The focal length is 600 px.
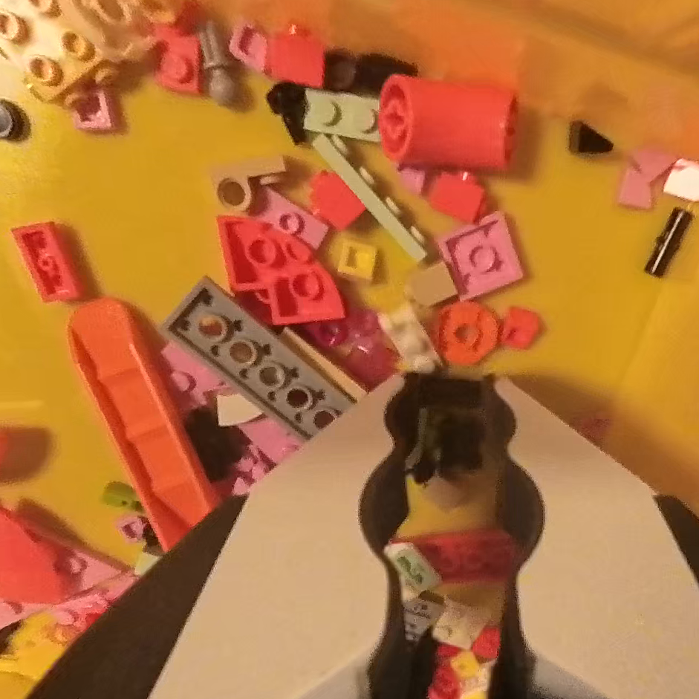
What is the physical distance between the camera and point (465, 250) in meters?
0.14

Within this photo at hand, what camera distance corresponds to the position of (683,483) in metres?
0.12

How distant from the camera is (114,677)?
0.07m

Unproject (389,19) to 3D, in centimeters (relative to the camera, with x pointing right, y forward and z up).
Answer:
(0.9, 10.9, 5.3)

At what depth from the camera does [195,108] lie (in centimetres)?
14.3

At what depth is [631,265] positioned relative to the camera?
142 millimetres

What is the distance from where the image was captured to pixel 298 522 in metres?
0.09

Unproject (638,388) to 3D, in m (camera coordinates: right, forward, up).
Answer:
(0.075, 0.143, -0.010)

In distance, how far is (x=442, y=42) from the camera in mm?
111

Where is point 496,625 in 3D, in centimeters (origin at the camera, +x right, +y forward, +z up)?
(4.7, 17.3, -8.8)

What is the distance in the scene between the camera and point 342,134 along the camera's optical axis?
5.42 inches

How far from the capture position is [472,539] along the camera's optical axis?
0.533 ft
